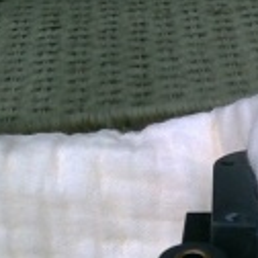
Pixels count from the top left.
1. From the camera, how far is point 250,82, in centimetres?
I'd say 35.6 cm.
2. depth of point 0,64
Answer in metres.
The depth is 0.405 m.
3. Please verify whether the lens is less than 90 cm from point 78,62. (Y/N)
Y
